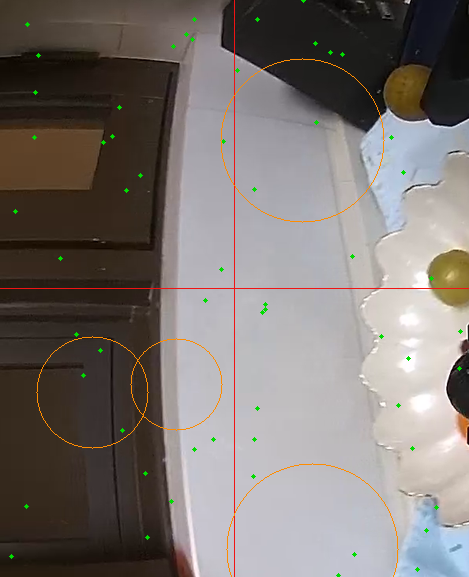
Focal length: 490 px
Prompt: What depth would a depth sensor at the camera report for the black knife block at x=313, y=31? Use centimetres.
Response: About 46.5 cm

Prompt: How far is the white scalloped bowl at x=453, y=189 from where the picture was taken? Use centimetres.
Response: About 36.2 cm

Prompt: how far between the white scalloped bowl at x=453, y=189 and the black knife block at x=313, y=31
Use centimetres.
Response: About 24.3 cm

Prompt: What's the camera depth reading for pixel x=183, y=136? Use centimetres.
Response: About 55.9 cm

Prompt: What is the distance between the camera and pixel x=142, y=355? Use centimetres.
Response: About 54.6 cm

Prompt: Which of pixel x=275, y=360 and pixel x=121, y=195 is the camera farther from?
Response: Pixel x=121, y=195

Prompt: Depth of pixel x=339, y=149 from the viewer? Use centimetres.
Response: About 60.2 cm

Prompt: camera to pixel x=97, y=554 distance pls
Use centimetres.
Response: About 45.5 cm

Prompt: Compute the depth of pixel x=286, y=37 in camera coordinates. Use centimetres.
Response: About 47.4 cm

